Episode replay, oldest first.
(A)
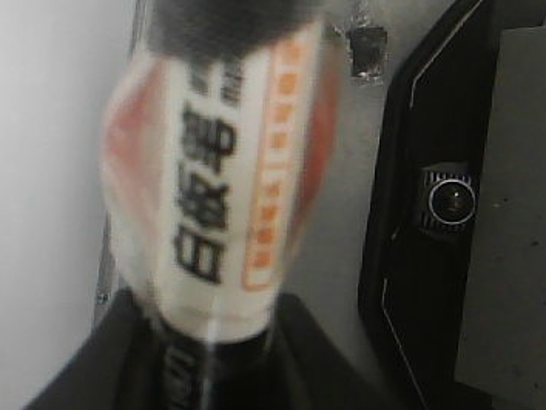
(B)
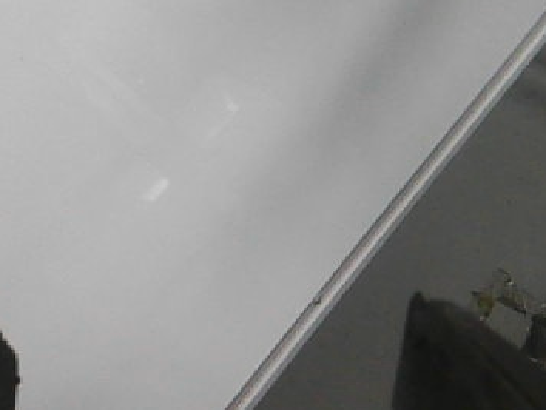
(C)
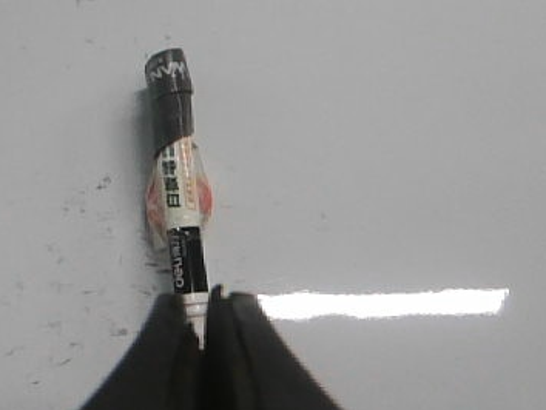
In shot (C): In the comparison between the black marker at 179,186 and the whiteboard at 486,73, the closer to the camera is the black marker.
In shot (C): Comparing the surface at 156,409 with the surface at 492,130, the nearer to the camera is the surface at 156,409.
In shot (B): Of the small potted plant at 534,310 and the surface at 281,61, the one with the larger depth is the small potted plant at 534,310.
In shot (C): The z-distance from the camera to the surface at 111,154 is 34.7 cm.
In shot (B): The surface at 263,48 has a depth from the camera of 38.0 cm.
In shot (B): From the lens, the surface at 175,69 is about 35.3 cm away.
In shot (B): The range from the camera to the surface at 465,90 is 48.7 cm.
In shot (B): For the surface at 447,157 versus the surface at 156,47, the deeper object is the surface at 447,157.
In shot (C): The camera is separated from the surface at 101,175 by 34.5 cm.
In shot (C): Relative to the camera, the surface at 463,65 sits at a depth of 37.0 cm.
